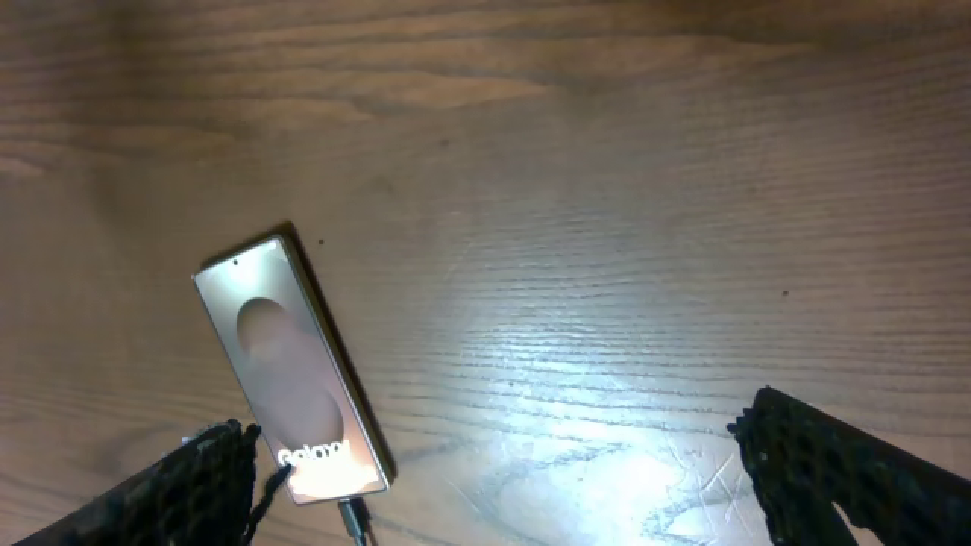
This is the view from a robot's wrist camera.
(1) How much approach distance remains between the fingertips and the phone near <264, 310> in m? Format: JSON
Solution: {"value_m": 0.178}
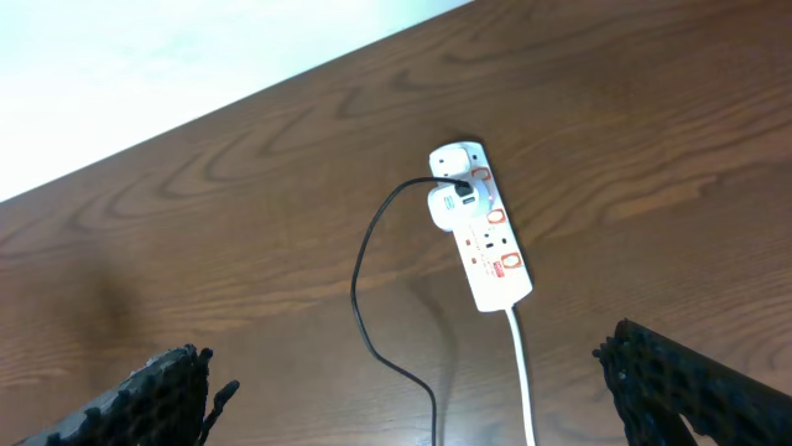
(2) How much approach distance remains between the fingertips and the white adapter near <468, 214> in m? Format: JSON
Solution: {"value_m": 0.344}
